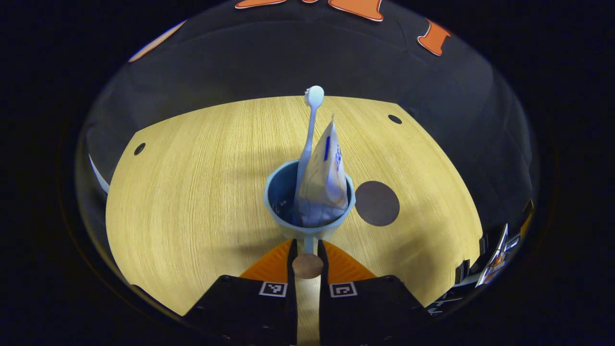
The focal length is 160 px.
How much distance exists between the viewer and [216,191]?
0.738ft

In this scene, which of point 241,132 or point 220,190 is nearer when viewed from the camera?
point 220,190

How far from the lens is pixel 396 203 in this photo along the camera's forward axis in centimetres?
24.2

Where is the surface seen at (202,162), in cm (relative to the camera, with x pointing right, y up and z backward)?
(-20.6, 3.1, -25.3)

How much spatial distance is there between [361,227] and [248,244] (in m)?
0.17

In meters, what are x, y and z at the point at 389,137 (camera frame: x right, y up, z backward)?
(0.212, 0.113, -0.341)

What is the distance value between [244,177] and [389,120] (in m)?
0.43

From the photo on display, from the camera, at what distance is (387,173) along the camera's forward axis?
277 mm

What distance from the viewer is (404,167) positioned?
0.952 feet

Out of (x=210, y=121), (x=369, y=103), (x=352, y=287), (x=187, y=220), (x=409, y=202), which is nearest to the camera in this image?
(x=352, y=287)

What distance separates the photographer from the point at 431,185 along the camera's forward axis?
10.66 inches

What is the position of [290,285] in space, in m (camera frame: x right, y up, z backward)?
(-0.009, -0.074, -0.069)

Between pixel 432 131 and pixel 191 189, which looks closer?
pixel 191 189

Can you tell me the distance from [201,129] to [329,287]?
418 millimetres

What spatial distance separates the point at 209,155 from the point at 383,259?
38.1 centimetres

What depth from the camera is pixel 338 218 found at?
0.394 ft

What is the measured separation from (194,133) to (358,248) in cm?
44.2

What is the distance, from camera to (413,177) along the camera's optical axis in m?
0.28

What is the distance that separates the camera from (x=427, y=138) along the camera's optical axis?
37.1cm

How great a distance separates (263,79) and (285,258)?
0.39 meters

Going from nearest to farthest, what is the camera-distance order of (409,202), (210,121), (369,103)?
(409,202)
(210,121)
(369,103)

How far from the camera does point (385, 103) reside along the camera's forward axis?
1.488ft

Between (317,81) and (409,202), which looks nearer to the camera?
(409,202)
